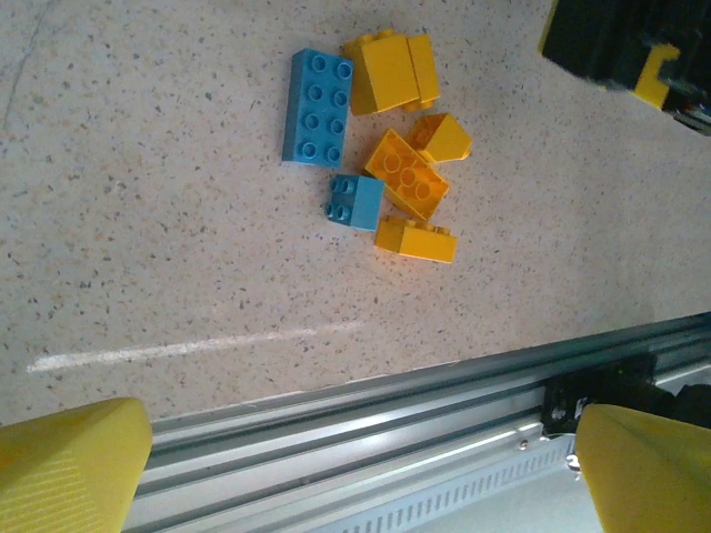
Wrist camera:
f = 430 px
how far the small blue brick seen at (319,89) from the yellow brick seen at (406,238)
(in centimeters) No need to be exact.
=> 11 cm.
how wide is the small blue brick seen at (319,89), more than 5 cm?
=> Nope.
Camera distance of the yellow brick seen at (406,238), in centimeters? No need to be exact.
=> 29 cm.
